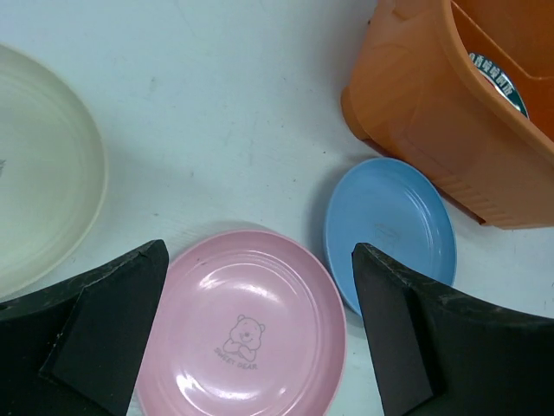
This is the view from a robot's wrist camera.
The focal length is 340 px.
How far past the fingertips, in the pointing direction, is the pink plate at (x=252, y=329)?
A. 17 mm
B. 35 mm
B.
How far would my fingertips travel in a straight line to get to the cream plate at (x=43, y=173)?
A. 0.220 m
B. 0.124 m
A.
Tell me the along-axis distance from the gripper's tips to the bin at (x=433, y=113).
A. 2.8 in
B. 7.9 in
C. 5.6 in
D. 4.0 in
B.
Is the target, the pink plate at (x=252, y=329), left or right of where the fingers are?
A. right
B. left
B.
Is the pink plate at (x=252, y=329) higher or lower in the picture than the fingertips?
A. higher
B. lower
B.
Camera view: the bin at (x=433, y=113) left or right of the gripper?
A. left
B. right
B.
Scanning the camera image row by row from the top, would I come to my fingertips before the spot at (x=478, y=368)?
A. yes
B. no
A.
